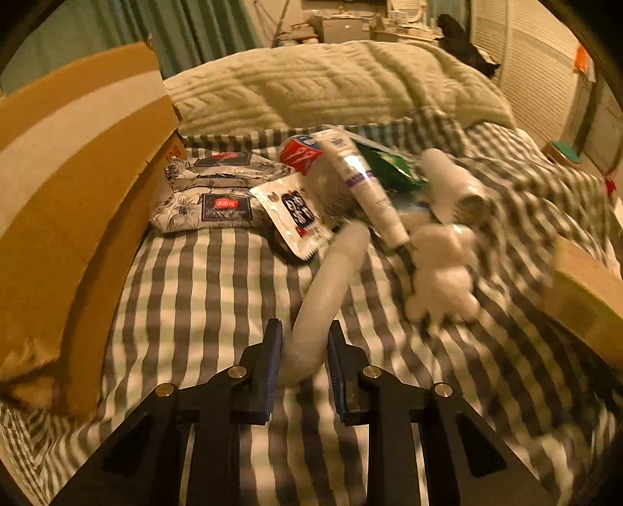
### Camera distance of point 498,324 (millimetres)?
114 millimetres

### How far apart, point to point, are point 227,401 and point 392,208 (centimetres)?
16.8 centimetres

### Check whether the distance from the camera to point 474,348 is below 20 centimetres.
yes

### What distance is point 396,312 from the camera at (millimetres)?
152 millimetres

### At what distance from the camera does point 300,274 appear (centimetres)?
16.1 centimetres

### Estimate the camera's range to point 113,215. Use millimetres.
109 millimetres

